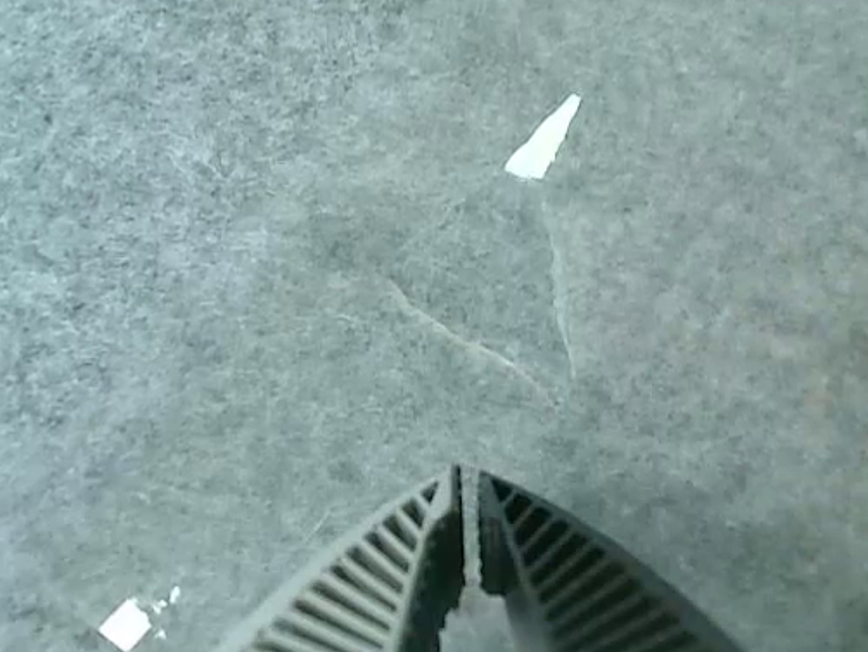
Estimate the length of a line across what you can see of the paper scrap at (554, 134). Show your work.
True span: about 2.3 cm
Opposite edges: (517, 177), (580, 106)
Span in pixels = sqrt((580 - 517)^2 + (177 - 106)^2) = 95 px
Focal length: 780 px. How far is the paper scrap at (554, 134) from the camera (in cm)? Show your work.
Depth = focal length * true span / span in pixels = 780 * 2.3 / 95 = 18.9 cm
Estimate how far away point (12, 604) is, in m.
0.152
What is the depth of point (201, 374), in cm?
16.6
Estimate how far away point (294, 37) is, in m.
0.189
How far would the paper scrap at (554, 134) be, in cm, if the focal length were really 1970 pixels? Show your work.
Depth = focal length * true span / span in pixels = 1970 * 2.3 / 95 = 47.7 cm
